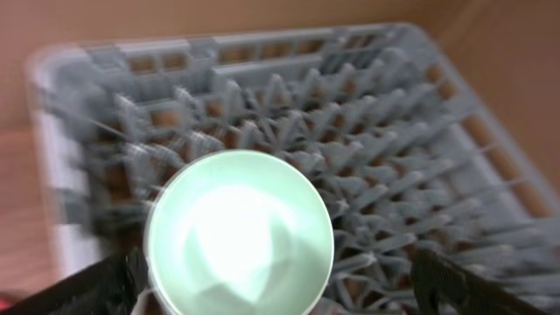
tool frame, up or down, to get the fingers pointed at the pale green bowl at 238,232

down

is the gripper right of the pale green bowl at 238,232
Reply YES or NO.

YES

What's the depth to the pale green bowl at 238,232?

23.4 centimetres

